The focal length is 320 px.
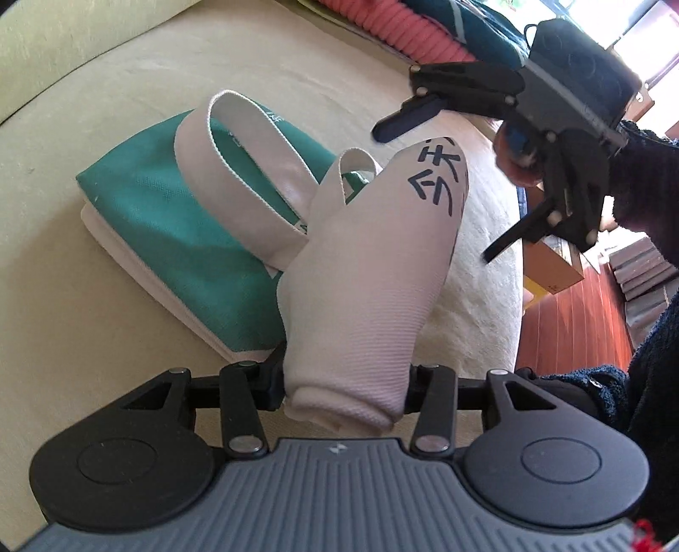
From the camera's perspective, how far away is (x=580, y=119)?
0.516 ft

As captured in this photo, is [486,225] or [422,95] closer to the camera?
[422,95]

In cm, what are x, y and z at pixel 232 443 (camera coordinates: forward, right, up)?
(6.1, -2.5, -3.5)

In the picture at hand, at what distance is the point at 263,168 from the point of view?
0.160 m

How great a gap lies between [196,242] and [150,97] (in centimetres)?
13.8

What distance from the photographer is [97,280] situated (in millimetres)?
124

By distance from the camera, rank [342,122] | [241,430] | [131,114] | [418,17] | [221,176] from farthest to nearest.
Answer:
[418,17], [342,122], [131,114], [221,176], [241,430]

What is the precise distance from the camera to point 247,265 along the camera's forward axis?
152 mm

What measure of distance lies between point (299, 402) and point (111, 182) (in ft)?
0.471

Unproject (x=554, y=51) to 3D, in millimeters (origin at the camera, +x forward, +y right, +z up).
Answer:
(154, 162, 178)

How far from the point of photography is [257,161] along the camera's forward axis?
15.8 centimetres

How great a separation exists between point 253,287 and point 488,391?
0.370 ft

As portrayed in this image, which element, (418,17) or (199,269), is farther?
(418,17)

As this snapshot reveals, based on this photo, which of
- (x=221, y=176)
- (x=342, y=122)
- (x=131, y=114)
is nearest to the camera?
(x=221, y=176)

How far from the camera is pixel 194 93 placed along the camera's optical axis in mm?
190

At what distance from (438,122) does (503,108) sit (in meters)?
0.187

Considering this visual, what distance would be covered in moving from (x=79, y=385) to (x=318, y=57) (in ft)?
1.202

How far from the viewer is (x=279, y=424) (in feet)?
0.465

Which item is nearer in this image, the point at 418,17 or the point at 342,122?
the point at 342,122

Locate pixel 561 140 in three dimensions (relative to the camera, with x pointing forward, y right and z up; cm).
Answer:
(16.2, 14.7, 9.7)

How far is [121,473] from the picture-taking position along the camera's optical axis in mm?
43

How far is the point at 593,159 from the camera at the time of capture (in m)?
0.153

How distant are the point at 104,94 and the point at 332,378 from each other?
0.818ft
